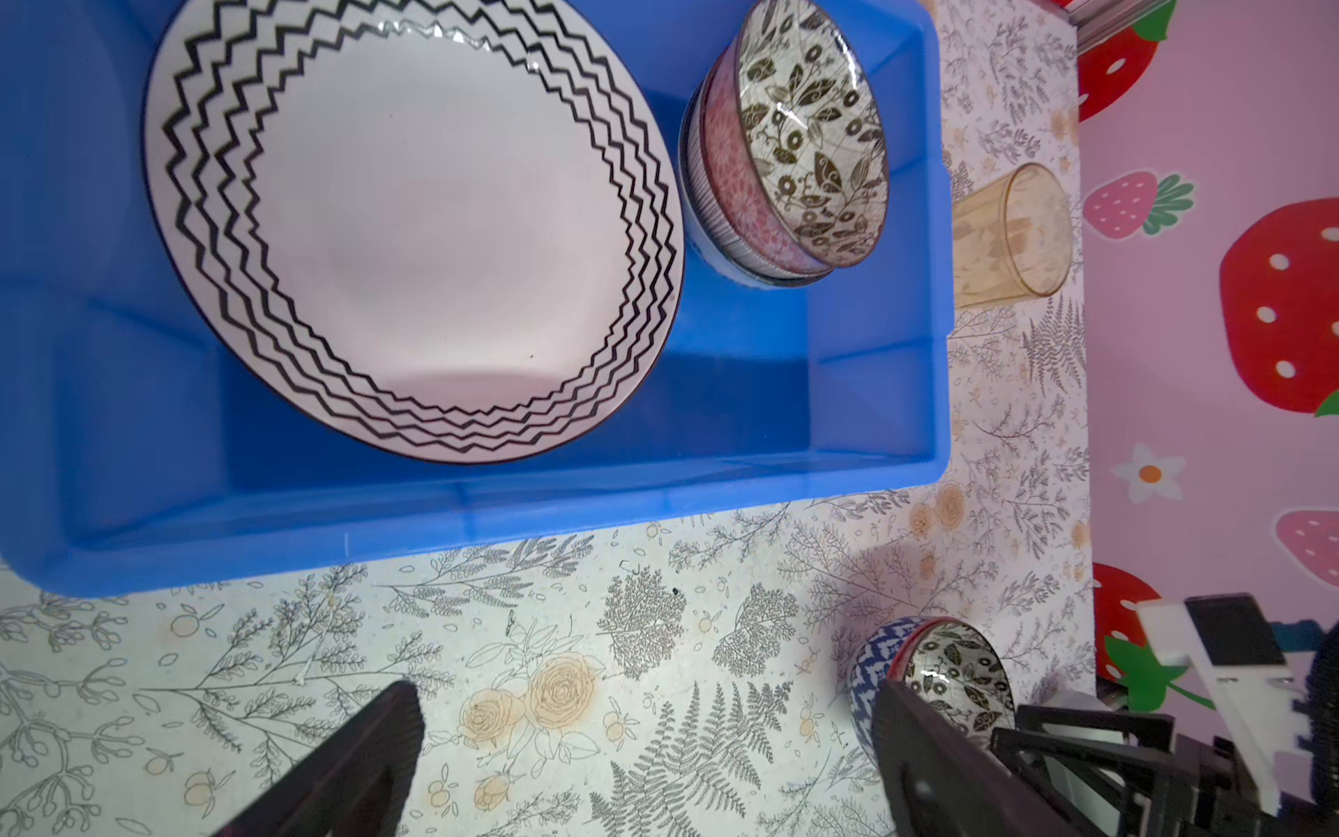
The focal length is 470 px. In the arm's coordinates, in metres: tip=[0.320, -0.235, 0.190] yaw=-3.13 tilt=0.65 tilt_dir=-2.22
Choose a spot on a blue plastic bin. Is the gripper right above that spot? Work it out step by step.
Blue plastic bin: pixel (169, 480)
Going straight down, the gripper lands at: (505, 550)
Gap right in the picture ≈ -0.120 m
Gap up in the picture ≈ 0.041 m
Picture right, in the arm's axes = (cos(yaw), sin(yaw)) = (cos(-3.13), sin(-3.13)) = (-1.000, -0.012)
Picture up, in the arm's axes = (-sin(yaw), cos(yaw)) = (0.012, -1.000)
Move = gap right × picture right + gap up × picture up = -0.120 × (-1.000, -0.012) + 0.041 × (0.012, -1.000) = (0.120, -0.040) m
New position = tip + move = (0.320, -0.235) + (0.120, -0.040) = (0.440, -0.275) m
Length of the move = √(0.120² + (-0.040)²) = 0.126 m
Lined up (within 0.02 m)? 0.126 ≥ 0.02, so no
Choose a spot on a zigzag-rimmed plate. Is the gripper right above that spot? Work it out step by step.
Zigzag-rimmed plate: pixel (406, 164)
Going straight down, the gripper lands at: (505, 550)
Gap right in the picture ≈ -0.050 m
Gap up in the picture ≈ 0.176 m
Picture right, in the arm's axes = (cos(yaw), sin(yaw)) = (cos(-3.13), sin(-3.13)) = (-1.000, -0.012)
Picture up, in the arm's axes = (-sin(yaw), cos(yaw)) = (0.012, -1.000)
Move = gap right × picture right + gap up × picture up = -0.050 × (-1.000, -0.012) + 0.176 × (0.012, -1.000) = (0.052, -0.175) m
New position = tip + move = (0.320, -0.235) + (0.052, -0.175) = (0.372, -0.410) m
Length of the move = √(0.052² + (-0.175)²) = 0.183 m
Lined up (within 0.02 m)? 0.183 ≥ 0.02, so no
